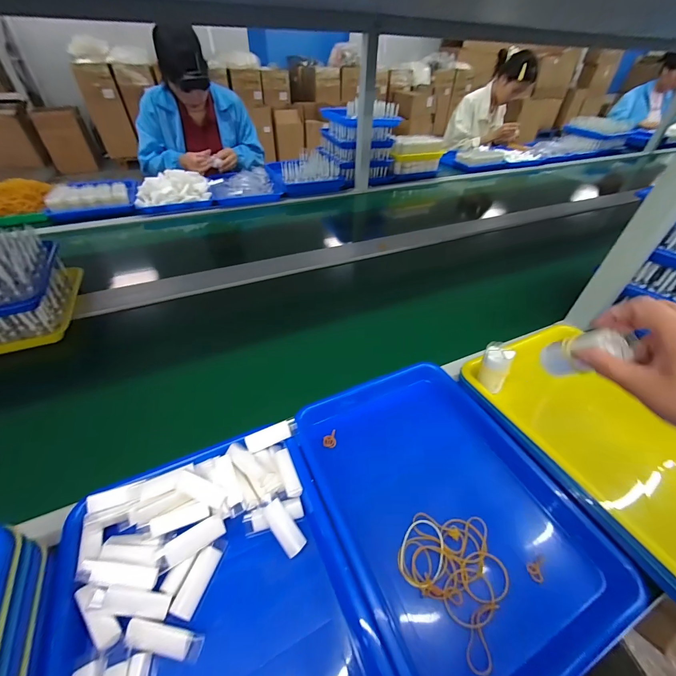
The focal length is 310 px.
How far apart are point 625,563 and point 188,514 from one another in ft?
1.45

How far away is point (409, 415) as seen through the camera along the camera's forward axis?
44.9cm

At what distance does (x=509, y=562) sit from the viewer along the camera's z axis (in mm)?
353

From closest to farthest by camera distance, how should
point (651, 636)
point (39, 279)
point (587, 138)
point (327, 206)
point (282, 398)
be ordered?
point (651, 636), point (39, 279), point (282, 398), point (327, 206), point (587, 138)

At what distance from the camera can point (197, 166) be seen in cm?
118.1

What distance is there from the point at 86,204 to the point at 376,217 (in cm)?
103.6

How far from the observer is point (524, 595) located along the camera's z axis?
0.33 metres

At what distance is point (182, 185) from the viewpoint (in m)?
1.02

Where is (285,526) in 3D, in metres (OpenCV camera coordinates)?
(-0.055, 0.199, 0.323)

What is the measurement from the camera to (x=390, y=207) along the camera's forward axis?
4.467 feet

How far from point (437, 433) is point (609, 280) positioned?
1.366 feet

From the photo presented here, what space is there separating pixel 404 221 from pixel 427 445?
4.044 feet

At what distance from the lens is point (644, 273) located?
1.756 feet

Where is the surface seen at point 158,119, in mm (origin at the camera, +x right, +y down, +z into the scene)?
(-696, -845, 1186)

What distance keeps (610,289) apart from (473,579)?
530 millimetres

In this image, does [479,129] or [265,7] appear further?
[479,129]

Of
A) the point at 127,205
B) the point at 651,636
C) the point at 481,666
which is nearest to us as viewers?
the point at 481,666

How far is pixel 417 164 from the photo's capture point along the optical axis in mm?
1287

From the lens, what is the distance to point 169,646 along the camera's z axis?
0.879ft

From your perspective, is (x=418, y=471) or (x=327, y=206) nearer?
(x=418, y=471)

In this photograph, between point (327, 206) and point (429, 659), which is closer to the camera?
point (429, 659)

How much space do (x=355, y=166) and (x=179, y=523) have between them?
1.21m

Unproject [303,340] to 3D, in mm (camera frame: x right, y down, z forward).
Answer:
(-87, 6, 784)
